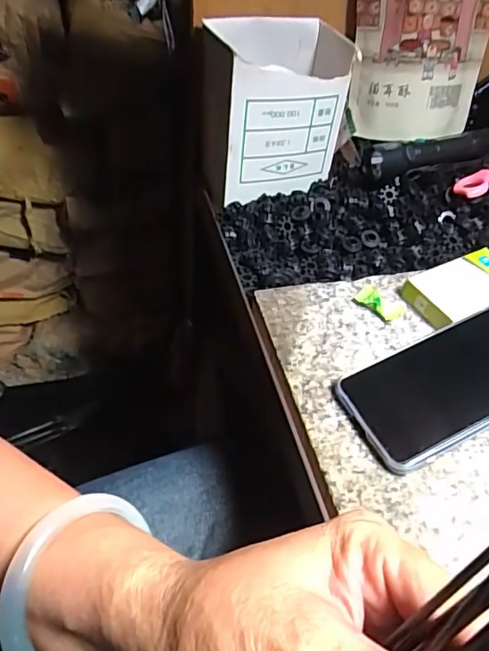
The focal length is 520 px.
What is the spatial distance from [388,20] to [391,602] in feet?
1.64

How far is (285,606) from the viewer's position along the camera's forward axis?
0.489 feet

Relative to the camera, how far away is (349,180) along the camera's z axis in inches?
20.82

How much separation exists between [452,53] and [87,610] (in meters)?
0.54

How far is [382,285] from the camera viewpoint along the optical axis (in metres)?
0.44

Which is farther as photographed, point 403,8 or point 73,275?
point 73,275

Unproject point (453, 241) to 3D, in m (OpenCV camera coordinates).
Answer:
(0.195, -0.078, 0.473)

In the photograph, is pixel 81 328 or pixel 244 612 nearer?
pixel 244 612

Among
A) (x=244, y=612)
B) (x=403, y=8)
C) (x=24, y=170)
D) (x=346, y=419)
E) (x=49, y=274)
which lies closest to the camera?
(x=244, y=612)

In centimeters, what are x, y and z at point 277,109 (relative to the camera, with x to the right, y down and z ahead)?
(3.0, -19.3, 45.8)

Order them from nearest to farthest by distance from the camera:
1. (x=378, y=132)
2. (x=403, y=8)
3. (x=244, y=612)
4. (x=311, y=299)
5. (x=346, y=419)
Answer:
1. (x=244, y=612)
2. (x=346, y=419)
3. (x=311, y=299)
4. (x=403, y=8)
5. (x=378, y=132)

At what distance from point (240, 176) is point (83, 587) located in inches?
15.43

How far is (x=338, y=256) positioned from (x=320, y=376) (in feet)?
0.52

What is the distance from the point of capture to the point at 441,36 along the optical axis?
1.580 feet

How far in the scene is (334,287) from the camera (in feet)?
1.42

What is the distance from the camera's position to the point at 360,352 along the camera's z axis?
384 millimetres

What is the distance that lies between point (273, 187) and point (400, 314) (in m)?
0.19

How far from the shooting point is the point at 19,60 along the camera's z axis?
82.7 cm

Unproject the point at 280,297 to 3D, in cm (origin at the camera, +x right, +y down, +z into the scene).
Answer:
(2.9, -2.3, 42.0)

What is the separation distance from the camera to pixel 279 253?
0.48 m

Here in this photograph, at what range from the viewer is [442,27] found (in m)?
0.48

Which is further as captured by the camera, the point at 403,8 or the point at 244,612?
the point at 403,8

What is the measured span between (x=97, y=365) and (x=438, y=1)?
1.08m
